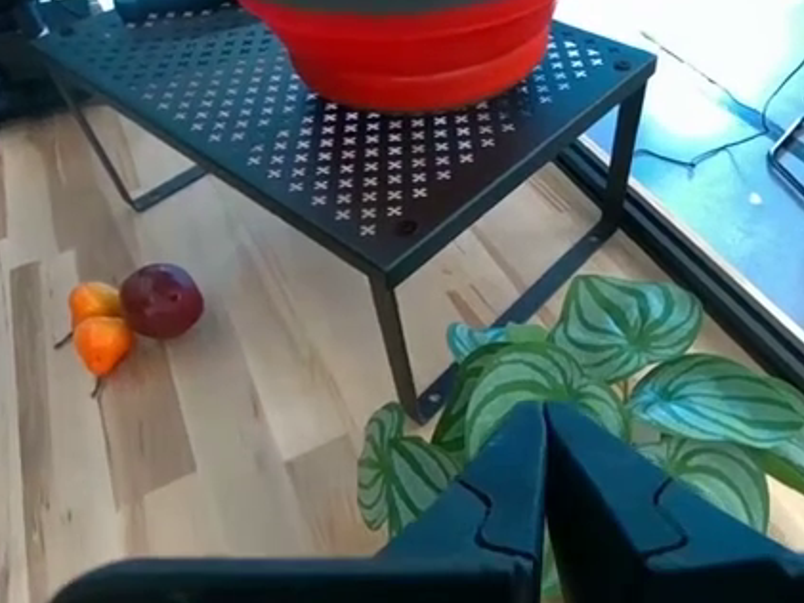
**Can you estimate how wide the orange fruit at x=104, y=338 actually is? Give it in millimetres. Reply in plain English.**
35 mm wide.

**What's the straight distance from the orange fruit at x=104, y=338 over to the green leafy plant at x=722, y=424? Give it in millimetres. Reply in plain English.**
Roughly 362 mm in a straight line.

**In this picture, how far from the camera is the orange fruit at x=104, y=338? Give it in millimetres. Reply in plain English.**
Approximately 380 mm.

